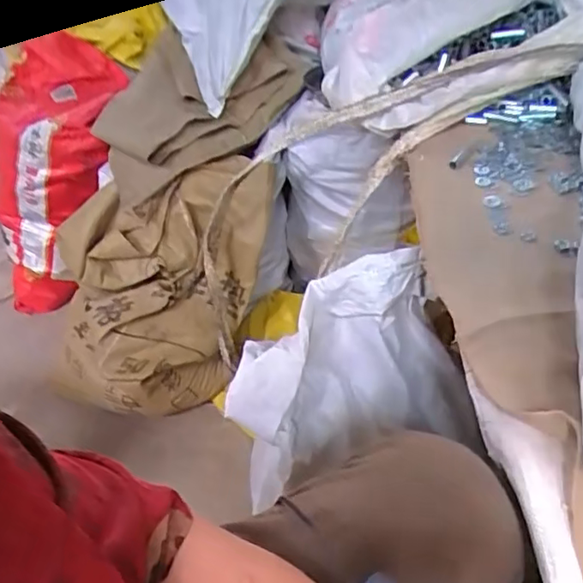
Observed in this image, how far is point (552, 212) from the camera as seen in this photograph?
59.5 cm

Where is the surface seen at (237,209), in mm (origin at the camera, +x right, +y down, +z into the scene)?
(-81, -123, 880)

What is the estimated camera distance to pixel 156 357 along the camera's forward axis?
0.931 meters

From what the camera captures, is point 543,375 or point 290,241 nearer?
point 543,375

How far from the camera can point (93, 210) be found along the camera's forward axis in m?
0.906

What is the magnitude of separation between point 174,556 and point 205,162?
652 mm

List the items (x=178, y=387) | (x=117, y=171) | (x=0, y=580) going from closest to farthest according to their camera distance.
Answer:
(x=0, y=580) < (x=117, y=171) < (x=178, y=387)

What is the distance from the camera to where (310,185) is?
94.2cm

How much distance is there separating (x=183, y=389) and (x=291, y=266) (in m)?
0.331

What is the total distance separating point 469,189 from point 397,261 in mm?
110

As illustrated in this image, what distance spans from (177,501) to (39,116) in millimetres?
796

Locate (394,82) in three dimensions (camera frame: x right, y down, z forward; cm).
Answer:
(12.2, -24.6, 68.7)

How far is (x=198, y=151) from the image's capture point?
2.867 ft

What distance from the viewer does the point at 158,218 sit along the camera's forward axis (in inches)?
35.24

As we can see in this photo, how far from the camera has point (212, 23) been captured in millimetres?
909

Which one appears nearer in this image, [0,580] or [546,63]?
[0,580]

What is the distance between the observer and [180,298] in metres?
0.956

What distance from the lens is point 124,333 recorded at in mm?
926

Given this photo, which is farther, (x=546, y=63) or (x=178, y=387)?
(x=178, y=387)

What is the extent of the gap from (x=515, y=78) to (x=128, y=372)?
0.686 meters

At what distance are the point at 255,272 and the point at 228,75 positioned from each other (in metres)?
0.307

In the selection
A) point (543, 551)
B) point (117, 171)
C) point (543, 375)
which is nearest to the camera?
point (543, 551)

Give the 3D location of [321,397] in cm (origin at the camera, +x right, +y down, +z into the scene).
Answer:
(3.8, 13.1, 72.2)
